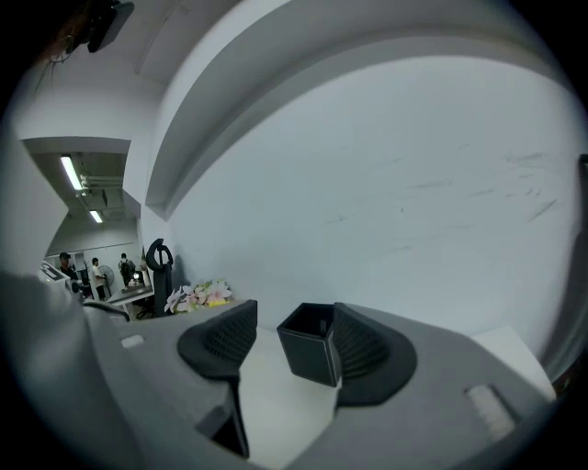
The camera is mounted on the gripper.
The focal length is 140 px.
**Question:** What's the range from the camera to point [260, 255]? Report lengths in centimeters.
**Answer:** 34.4

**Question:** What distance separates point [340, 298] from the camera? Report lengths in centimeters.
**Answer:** 25.0

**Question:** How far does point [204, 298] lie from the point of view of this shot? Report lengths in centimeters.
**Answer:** 31.8

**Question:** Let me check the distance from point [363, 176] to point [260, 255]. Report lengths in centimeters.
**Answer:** 28.6

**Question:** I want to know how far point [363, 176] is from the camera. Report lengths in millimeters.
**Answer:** 209

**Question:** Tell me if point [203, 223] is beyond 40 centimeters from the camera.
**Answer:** yes

